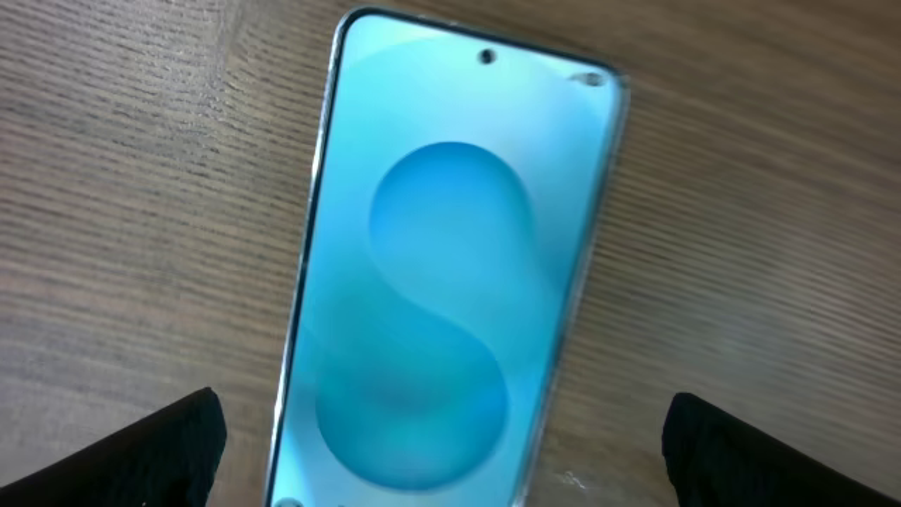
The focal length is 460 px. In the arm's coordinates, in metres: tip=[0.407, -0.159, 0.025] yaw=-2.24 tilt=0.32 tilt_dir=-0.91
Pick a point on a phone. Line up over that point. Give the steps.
Phone: pixel (473, 117)
Spot straight below the gripper: (439, 367)
Offset right in the image ≈ 0.008 m
Offset up in the image ≈ 0.065 m
Image right, in the arm's axes = (cos(yaw), sin(yaw)) = (cos(-2.24), sin(-2.24)) = (-0.620, -0.784)
Image up, in the arm's axes = (-sin(yaw), cos(yaw)) = (0.784, -0.620)
Move = offset right × image right + offset up × image up = 0.008 × (-0.620, -0.784) + 0.065 × (0.784, -0.620) = (0.046, -0.047) m
New position = tip + move = (0.407, -0.159) + (0.046, -0.047) = (0.453, -0.206) m
Distance to move = √(0.046² + (-0.047)²) = 0.066 m
Lined up to begin with (within 0.02 m)? 0.066 ≥ 0.02, so no
